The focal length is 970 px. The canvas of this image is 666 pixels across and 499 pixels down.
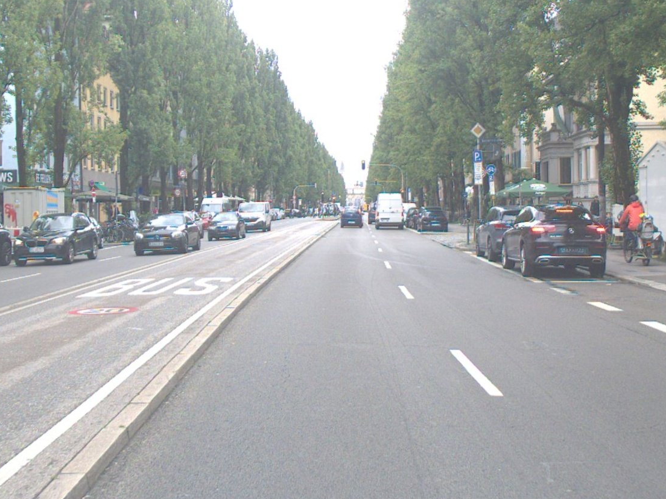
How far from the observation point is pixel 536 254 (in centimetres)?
2191

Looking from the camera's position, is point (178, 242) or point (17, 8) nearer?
point (178, 242)

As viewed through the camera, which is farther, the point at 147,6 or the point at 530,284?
the point at 147,6

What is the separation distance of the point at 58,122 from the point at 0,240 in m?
26.1

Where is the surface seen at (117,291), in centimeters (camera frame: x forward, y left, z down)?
(1721, 381, 71)

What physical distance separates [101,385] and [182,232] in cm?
2747

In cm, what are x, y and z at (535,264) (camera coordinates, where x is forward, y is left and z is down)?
(2222, -461, 32)

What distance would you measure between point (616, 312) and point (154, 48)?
62.4 m

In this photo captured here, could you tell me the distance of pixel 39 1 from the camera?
5081 cm

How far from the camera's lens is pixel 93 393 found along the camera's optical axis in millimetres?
7646

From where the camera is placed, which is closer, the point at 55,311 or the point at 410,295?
the point at 55,311

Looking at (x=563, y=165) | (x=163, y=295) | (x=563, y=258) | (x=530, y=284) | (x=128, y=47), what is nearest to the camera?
(x=163, y=295)

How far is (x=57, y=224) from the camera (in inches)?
1291

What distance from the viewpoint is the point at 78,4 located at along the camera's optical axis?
184ft

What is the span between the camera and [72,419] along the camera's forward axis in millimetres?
6665

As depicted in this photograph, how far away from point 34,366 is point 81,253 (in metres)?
23.1

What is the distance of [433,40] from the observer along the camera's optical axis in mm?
62855

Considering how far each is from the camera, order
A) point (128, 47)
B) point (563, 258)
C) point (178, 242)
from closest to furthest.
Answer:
point (563, 258) → point (178, 242) → point (128, 47)

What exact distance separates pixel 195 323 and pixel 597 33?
1828 cm

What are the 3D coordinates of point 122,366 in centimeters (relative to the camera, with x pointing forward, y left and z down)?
(897, 194, 102)

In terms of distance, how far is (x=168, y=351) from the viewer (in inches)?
388

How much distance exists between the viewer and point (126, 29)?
2684 inches

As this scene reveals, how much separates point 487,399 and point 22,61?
37587 mm
